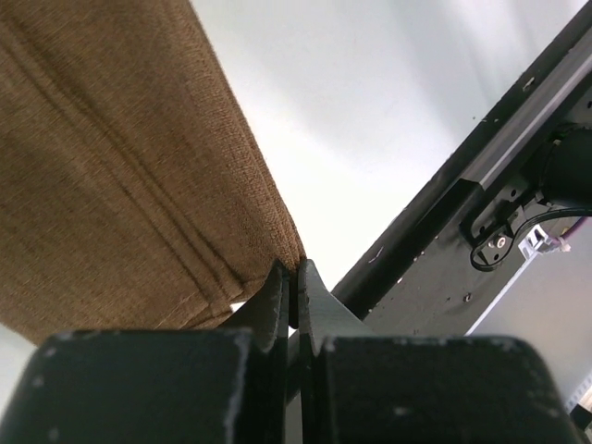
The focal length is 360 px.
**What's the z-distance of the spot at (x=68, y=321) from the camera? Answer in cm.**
16.0 centimetres.

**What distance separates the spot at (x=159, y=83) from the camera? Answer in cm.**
13.8 centimetres.

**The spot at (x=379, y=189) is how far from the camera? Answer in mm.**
246 millimetres.

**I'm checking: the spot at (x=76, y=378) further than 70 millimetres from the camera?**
No.

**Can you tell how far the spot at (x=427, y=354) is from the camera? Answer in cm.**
3.5 centimetres.

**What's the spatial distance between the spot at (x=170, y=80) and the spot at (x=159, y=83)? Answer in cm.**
0.6 centimetres.

